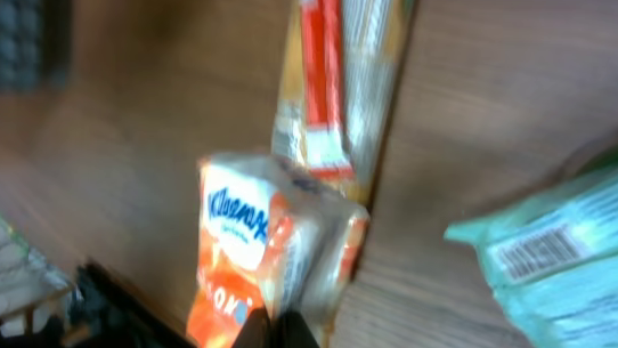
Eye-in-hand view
the depth at the soft green packet in cm? Round it. Spell it out.
=> thirteen centimetres
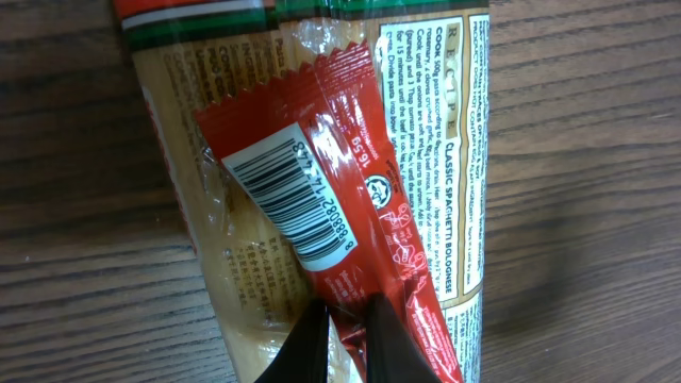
the depth at the barcode in cm? Round it. Spell it out.
=> seven centimetres
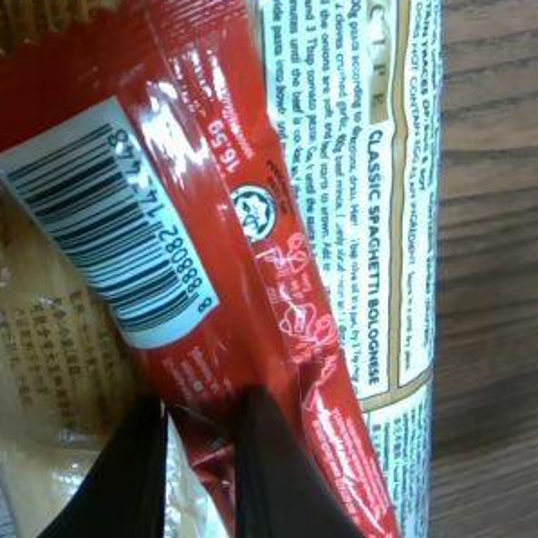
the depth at the barcode in cm? Round it. Spell it out.
=> seven centimetres
